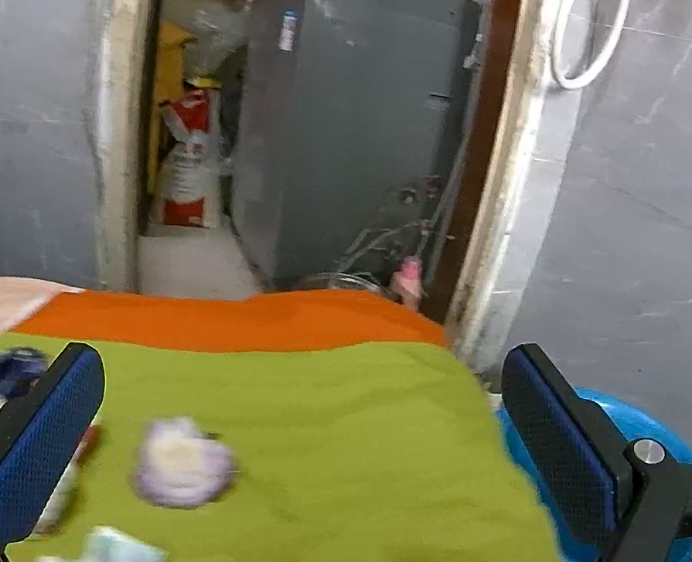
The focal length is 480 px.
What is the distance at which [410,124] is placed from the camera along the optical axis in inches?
45.78

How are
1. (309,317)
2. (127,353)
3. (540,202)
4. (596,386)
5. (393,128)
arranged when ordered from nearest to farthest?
1. (127,353)
2. (309,317)
3. (596,386)
4. (540,202)
5. (393,128)

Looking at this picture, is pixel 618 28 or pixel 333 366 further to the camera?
pixel 618 28

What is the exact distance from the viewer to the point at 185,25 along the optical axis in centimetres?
141.5

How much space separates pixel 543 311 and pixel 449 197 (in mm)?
356

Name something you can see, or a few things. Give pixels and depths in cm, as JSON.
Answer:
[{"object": "crumpled pale purple wrapper", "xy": [182, 461], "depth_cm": 22.0}, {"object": "striped blanket", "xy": [334, 434], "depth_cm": 26.2}, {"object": "grey cabinet", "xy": [350, 124], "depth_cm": 110.4}]

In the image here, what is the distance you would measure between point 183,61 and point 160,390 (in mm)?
1532

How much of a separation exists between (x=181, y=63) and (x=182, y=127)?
219 mm

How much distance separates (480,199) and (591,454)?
92.3 cm

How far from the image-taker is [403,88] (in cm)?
110.8

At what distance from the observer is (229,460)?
224 millimetres

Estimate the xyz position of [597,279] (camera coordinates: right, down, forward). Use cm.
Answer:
(48.6, 1.2, 82.8)

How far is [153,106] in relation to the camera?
1359mm

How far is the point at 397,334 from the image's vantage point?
1.157 feet

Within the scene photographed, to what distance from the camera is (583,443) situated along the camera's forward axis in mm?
78

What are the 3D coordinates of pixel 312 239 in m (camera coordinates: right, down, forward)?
(-0.085, -0.106, 1.209)

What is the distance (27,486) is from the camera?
2.60 inches
